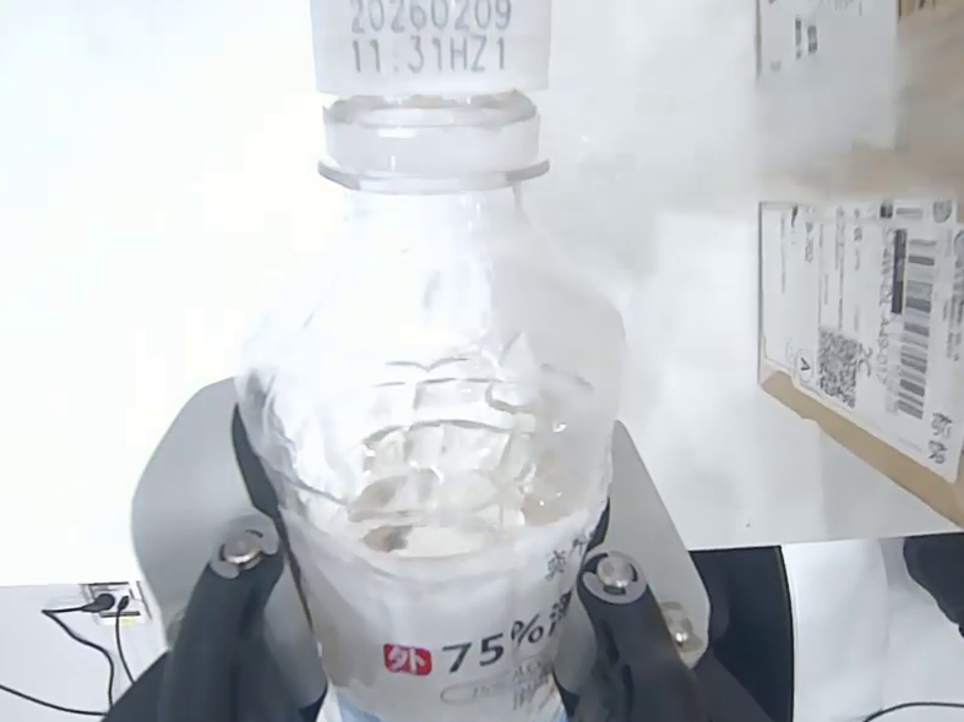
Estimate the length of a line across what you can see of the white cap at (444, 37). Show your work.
True size ~ 3.0 cm
Edge pixels: (314, 37), (549, 37)
Size in pixels = 549 - 314 = 235 px
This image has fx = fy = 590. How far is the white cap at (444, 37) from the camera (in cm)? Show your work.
Depth = focal length * true size / size in pixels = 590 * 3.0 / 235 = 7.5 cm
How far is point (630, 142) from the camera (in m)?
0.267
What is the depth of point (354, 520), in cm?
8.0
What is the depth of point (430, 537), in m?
0.080
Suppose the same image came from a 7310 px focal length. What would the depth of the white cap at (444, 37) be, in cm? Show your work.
Depth = focal length * true size / size in pixels = 7310 * 3.0 / 235 = 93.3 cm
